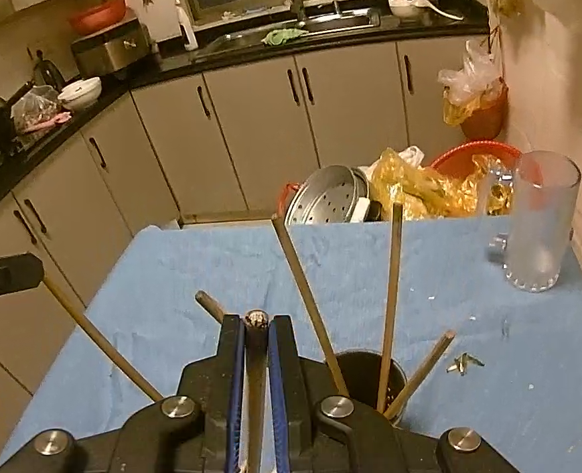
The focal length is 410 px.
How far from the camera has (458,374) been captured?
1.272 ft

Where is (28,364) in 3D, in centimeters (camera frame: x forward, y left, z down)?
(104.1, 79.8, 40.8)

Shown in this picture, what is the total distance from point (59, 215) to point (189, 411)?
1.352 meters

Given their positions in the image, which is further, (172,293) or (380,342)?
(172,293)

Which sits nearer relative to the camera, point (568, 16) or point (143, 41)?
point (568, 16)

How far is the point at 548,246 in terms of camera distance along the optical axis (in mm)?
401

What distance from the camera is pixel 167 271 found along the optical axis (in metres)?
0.612

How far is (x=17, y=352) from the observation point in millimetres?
1001

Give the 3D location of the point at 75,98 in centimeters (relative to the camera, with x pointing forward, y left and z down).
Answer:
(132.1, 79.7, -51.5)

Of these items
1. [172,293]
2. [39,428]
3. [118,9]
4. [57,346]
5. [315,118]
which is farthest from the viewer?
[118,9]

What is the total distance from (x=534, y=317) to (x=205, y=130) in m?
1.468

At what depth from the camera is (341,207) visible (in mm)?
959

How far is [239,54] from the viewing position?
55.19 inches

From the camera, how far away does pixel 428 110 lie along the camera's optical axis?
139.4 cm

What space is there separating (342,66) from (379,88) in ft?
0.498

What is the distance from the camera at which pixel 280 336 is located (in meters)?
0.110

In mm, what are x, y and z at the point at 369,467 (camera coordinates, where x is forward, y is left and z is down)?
(66, -15, 42)

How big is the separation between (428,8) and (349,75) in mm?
388

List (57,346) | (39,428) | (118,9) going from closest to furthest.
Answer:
(39,428) < (57,346) < (118,9)

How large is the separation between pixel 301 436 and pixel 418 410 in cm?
34.3

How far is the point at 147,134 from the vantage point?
1688mm

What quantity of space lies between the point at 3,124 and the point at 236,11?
4.175 ft

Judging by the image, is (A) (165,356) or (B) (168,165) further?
(B) (168,165)
